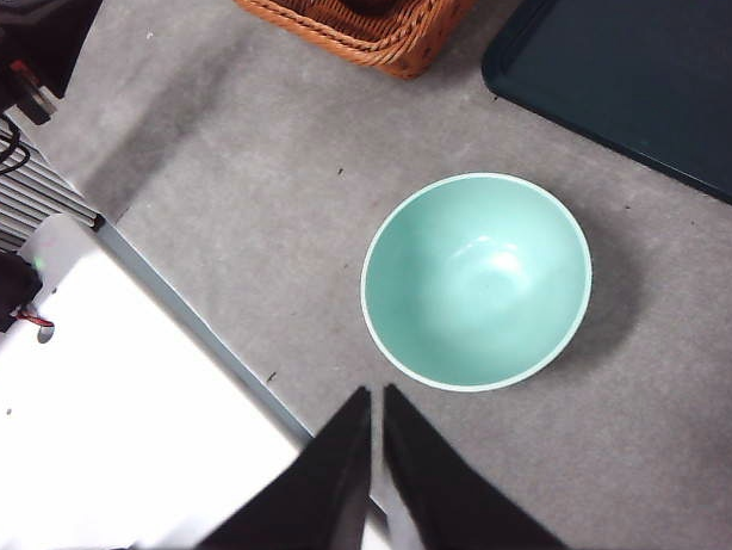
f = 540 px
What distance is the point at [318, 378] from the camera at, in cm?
35.4
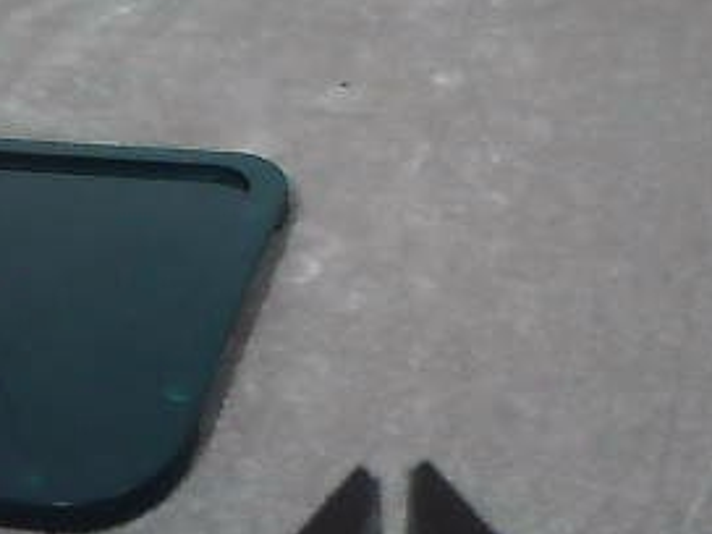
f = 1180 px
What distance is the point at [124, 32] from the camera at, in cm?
50.2
